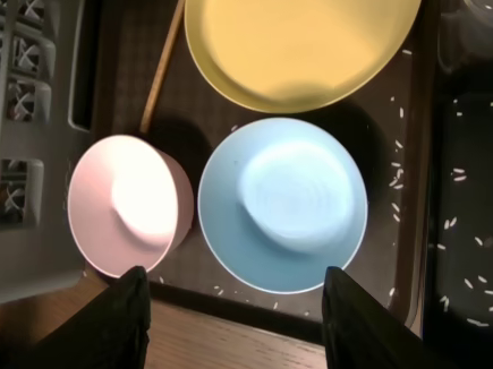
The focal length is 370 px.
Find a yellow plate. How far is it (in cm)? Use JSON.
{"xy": [298, 24], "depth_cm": 29.4}
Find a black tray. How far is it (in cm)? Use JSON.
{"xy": [197, 116], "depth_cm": 33.2}
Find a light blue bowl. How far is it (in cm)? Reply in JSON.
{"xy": [283, 200], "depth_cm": 29.3}
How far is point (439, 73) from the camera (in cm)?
24.8
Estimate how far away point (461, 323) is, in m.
0.244
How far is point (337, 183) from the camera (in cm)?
27.4
